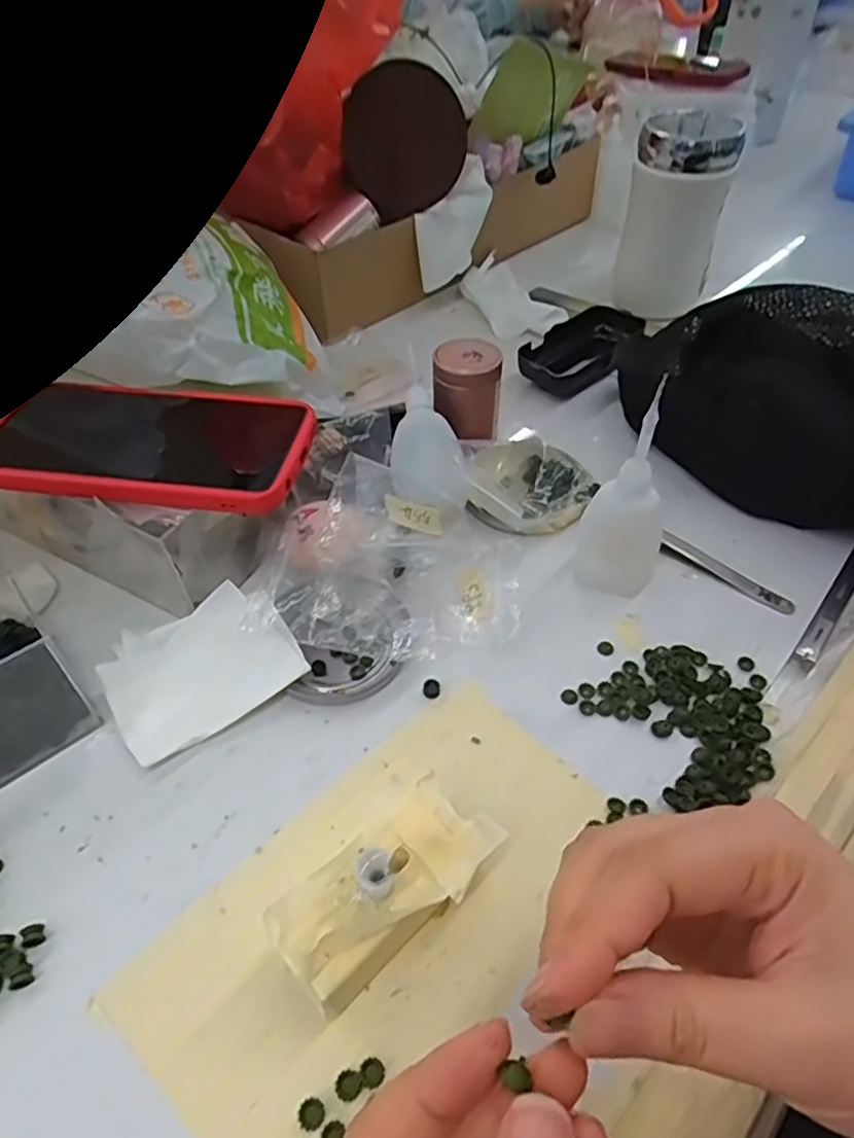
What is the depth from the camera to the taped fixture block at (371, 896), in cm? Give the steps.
Edges: (312, 999), (496, 823)
Physical span across the view: about 9.8 cm
Span in pixels = sqrt((496 - 312)^2 + (999 - 823)^2) = 255 px
Focal length: about 670 px
Depth = focal length * physical span / span in pixels = 670 * 9.8 / 255 = 25.7 cm
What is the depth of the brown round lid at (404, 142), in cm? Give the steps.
Edges: (391, 59), (391, 224)
Physical span across the view: about 12.9 cm
Span in pixels = 224 - 59 = 165 px
Depth = focal length * physical span / span in pixels = 670 * 12.9 / 165 = 52.4 cm
